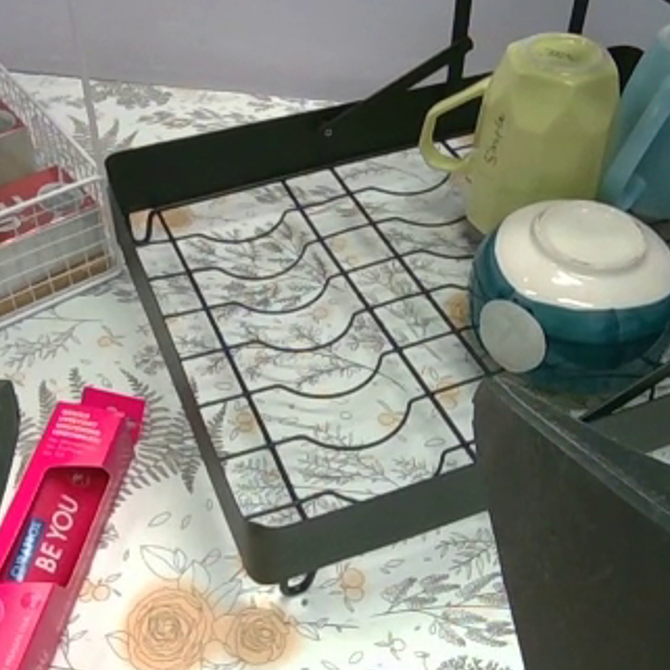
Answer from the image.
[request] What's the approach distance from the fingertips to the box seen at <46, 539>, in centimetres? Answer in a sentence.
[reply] The box seen at <46, 539> is 7 centimetres ahead.
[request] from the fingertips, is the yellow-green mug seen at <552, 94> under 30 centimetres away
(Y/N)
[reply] N
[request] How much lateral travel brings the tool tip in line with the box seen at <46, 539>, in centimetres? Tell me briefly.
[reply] Looks like 9 centimetres left.
